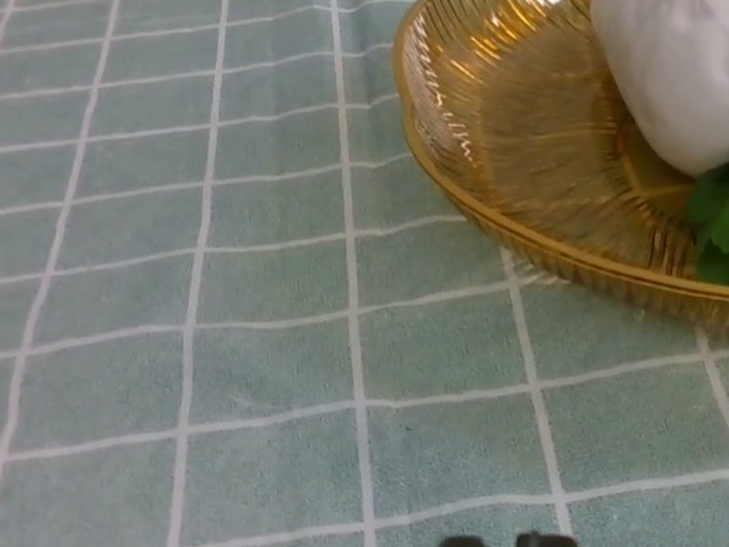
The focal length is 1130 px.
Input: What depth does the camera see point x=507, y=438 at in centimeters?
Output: I'd estimate 28.8 centimeters.
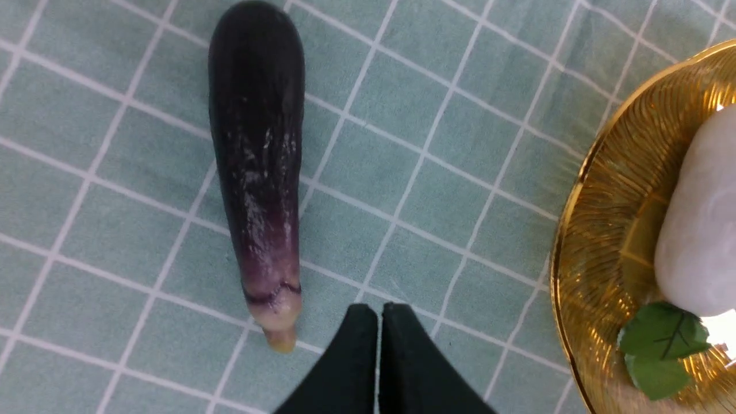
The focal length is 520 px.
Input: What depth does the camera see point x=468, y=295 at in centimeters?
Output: I'd estimate 29.4 centimeters.
